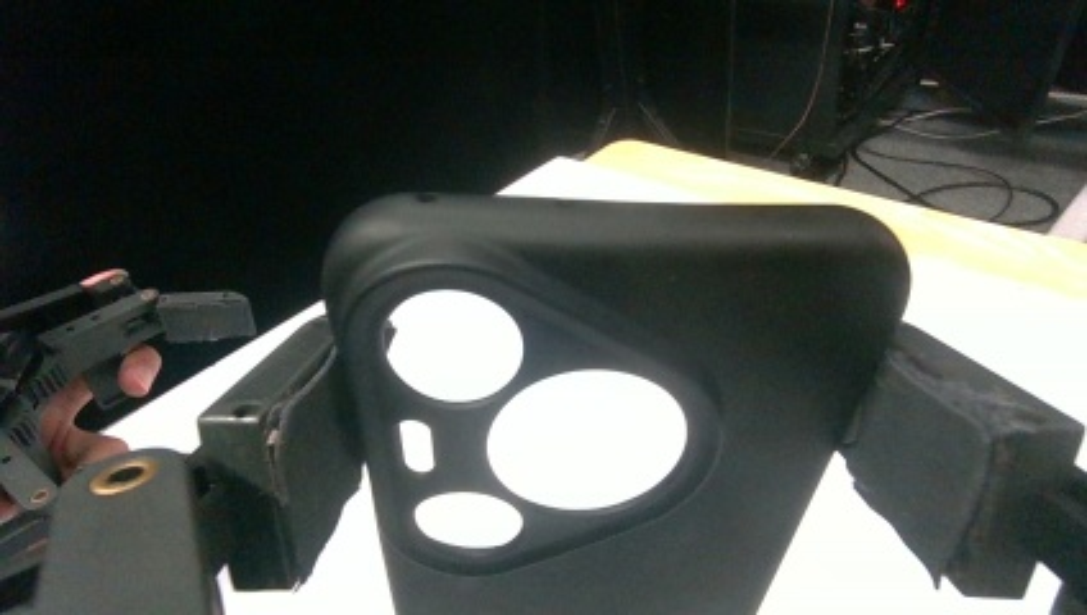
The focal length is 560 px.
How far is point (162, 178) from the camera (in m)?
0.816
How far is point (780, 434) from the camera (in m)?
0.083
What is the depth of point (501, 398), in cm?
7.9
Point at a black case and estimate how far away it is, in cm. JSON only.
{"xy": [734, 301], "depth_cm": 7.3}
